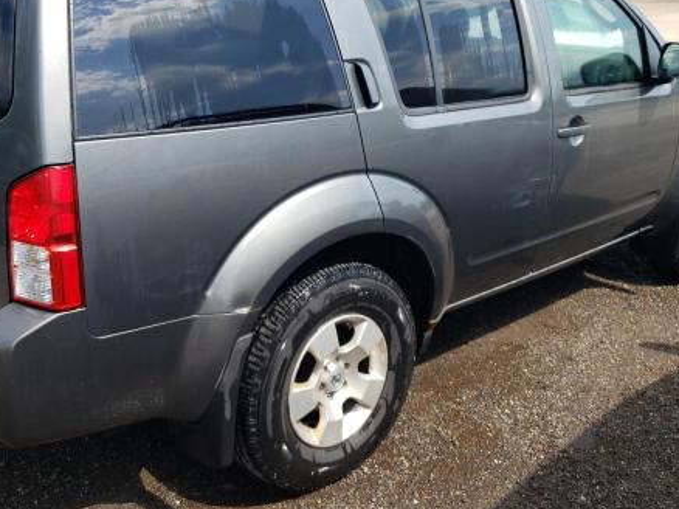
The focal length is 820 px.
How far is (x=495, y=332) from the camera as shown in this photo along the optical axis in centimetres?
418

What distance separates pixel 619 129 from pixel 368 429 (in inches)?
75.7

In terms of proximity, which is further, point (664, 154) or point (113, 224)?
point (664, 154)

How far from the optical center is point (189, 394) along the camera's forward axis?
7.94ft

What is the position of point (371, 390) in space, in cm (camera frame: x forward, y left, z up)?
(291, -11, -48)

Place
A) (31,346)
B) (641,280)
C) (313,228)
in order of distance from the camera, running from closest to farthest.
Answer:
(31,346), (313,228), (641,280)

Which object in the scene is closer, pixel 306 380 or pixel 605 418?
pixel 306 380

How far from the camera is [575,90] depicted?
3620mm

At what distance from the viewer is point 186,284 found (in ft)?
7.56

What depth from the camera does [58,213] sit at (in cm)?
206

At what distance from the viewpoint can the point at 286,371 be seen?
2580 mm

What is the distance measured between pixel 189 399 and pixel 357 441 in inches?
28.5

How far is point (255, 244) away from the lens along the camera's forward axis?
7.90 ft

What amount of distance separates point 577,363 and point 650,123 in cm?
122

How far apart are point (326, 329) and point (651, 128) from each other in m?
2.25

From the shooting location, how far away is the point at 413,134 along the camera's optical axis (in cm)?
287

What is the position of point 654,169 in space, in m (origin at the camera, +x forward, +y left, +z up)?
(4.20, -1.58, 0.43)

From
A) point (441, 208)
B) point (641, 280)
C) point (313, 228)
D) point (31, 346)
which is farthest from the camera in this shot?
point (641, 280)

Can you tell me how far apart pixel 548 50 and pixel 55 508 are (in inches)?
104

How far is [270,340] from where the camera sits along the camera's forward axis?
8.28 ft

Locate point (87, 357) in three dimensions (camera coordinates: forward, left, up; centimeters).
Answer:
(219, 69, -28)

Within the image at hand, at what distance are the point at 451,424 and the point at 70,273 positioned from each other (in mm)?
1782

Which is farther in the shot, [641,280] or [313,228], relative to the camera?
[641,280]
